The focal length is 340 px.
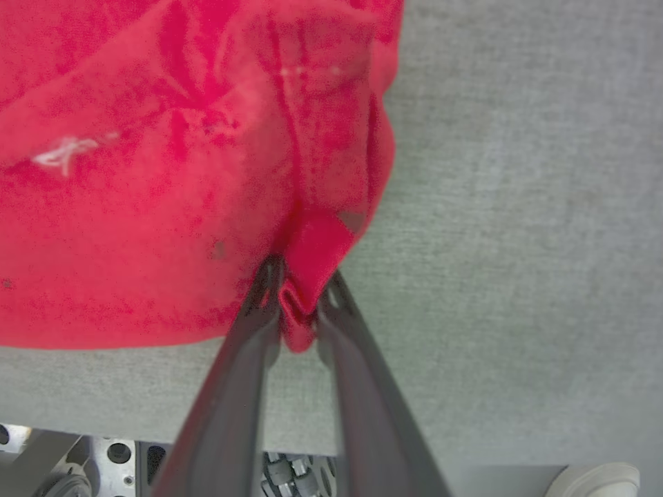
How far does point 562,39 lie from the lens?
0.317 ft

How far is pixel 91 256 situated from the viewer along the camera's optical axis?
0.100 metres

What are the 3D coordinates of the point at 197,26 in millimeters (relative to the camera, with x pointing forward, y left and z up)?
(82, 34, 57)

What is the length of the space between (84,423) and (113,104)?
124mm

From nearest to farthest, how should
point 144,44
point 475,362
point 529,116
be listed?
point 144,44, point 529,116, point 475,362

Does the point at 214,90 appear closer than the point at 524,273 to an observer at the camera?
Yes

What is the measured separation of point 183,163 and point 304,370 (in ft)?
0.261

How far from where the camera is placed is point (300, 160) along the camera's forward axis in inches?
3.76

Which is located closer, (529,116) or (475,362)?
(529,116)

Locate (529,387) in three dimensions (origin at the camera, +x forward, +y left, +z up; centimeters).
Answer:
(13.0, -7.1, -5.1)

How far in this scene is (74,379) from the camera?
0.116 meters

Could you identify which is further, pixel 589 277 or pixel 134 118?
pixel 589 277

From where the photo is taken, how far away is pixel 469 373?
126 mm

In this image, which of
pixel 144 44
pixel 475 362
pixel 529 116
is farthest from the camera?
pixel 475 362

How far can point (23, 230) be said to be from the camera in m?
0.093

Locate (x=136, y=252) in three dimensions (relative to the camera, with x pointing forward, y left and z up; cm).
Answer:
(10.1, 6.2, -0.1)

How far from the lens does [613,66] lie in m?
0.100

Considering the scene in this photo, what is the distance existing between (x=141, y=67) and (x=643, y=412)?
0.212m

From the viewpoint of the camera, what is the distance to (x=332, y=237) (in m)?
0.098

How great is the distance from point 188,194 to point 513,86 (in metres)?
0.097

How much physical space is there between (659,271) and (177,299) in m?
0.161

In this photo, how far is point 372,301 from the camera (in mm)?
113

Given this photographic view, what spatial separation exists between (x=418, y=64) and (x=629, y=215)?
8.2 cm
